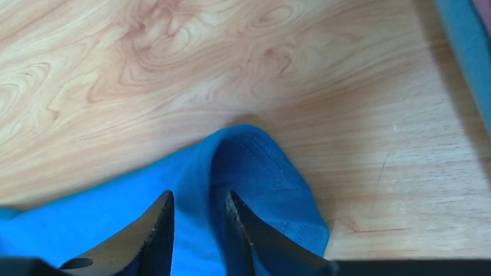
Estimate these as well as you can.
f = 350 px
The horizontal offset in the image from the tool tip to the fabric seen at (468,35) is 7 centimetres right.
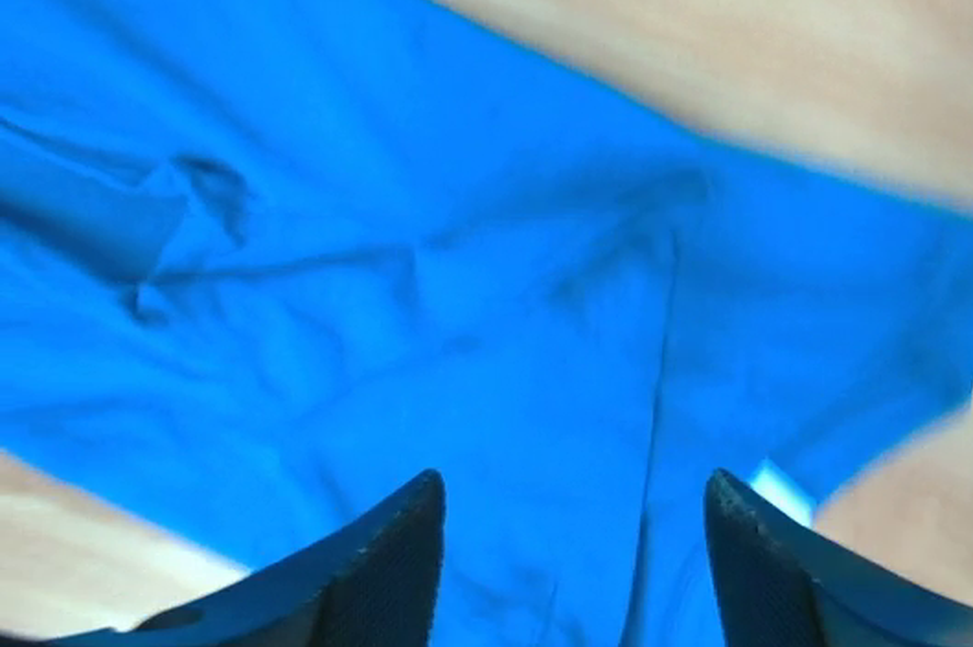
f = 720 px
The horizontal offset in the image from the tool tip to the cloth seen at (337,245) is 8 centimetres left.
